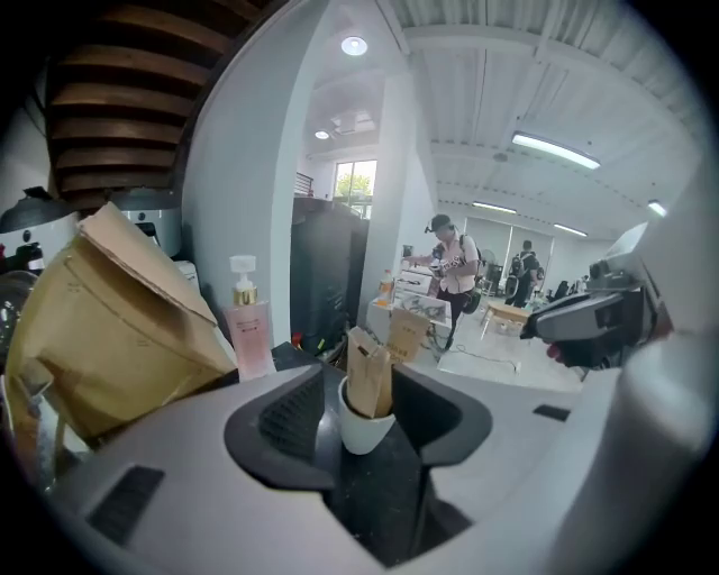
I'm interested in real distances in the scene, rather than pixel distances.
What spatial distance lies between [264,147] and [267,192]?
204 mm

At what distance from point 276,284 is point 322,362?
1.255 feet

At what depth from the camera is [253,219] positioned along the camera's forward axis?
59.1 cm

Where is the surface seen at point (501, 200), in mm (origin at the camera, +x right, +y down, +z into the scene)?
(3966, -2348, 3585)

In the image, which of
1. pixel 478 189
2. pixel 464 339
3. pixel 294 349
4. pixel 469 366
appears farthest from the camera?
pixel 478 189

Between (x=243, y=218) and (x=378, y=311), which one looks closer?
(x=243, y=218)

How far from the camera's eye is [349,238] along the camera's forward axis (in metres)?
1.21

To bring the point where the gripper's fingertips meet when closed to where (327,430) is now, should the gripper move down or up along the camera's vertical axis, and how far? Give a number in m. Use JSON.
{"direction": "down", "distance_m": 0.203}

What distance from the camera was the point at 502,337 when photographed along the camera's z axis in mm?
2523

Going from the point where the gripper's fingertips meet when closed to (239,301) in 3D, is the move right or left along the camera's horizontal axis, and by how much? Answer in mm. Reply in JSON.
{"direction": "left", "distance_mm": 194}

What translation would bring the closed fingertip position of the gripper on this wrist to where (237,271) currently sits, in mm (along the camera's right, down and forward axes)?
(-189, -74, 112)

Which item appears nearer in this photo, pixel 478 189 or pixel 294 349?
pixel 294 349

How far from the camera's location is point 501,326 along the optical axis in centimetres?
286.5

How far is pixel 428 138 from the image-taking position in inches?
85.38

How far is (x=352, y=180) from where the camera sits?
3.85 meters

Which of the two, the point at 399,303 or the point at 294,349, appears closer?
the point at 294,349

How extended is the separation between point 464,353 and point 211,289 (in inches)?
118.36

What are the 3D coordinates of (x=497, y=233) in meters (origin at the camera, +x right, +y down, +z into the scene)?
(4.165, -1.563, 4.150)

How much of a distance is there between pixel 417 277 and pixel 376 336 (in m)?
1.19

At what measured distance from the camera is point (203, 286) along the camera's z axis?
3.525 feet

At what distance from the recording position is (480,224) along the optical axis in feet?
14.26

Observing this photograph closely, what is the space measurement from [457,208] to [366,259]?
491.5 cm

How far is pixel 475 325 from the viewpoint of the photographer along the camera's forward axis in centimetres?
296.9

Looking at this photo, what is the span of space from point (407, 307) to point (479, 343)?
2106mm

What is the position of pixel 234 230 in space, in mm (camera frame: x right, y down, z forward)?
(-591, -258, 680)

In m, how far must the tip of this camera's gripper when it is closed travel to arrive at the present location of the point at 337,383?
0.30

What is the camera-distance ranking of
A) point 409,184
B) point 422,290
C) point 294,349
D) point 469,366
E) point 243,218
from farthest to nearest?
point 469,366
point 422,290
point 409,184
point 243,218
point 294,349
